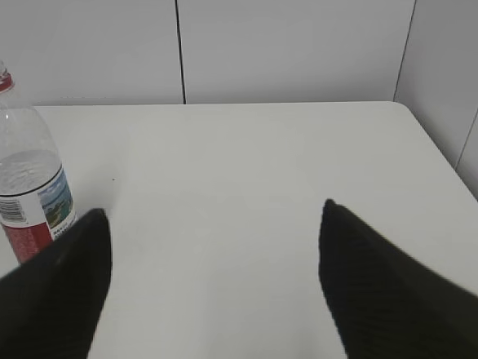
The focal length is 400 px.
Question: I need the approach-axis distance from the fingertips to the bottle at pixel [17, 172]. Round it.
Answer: approximately 19 cm

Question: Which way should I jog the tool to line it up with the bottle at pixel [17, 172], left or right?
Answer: left

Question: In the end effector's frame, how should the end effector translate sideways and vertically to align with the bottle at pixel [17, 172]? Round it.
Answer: left: 16 cm, then down: 8 cm

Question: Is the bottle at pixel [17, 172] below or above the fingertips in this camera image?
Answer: above

